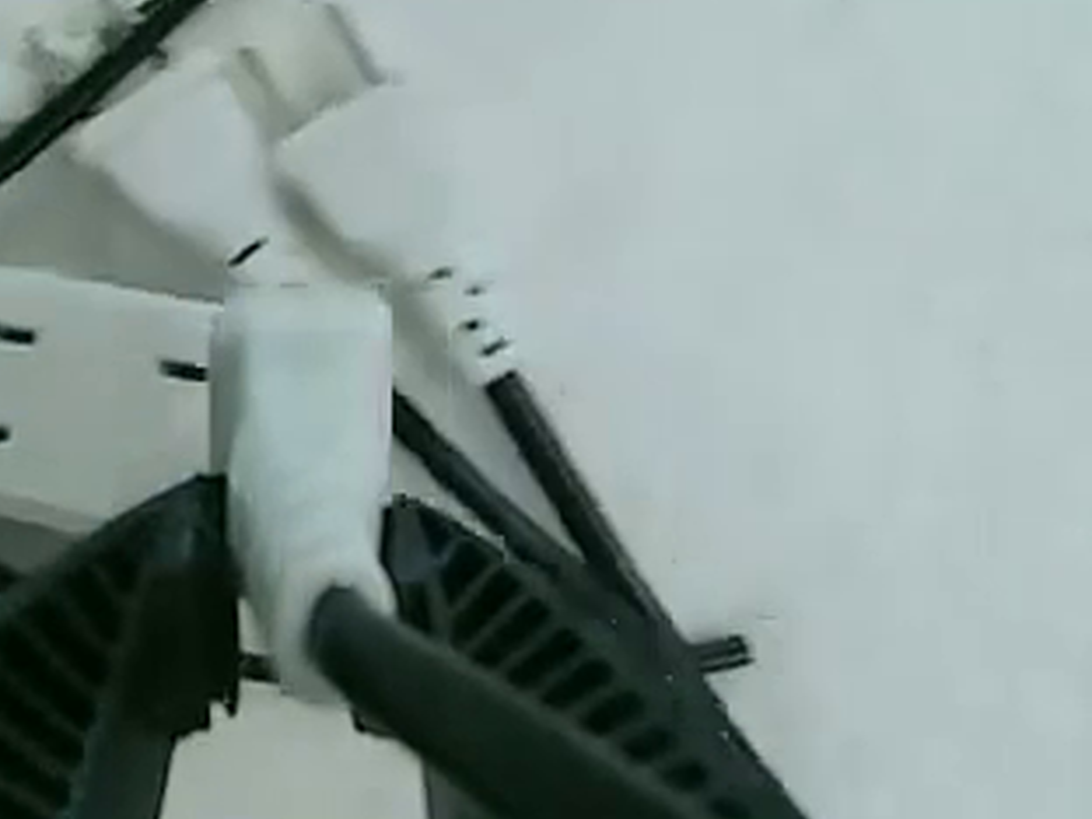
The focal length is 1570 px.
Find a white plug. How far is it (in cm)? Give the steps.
Pixel: (306, 418)
Endpoints: (229, 493), (390, 493)
Size in the image = 390 - 229 = 161 px
True size ≈ 1.3 cm
Distance = focal length · true size / size in the image = 1570 · 1.3 / 161 = 12.7 cm
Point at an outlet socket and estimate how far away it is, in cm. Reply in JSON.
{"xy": [29, 397], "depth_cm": 18.1}
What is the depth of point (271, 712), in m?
0.19
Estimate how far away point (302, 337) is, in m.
0.13
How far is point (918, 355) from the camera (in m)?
0.20
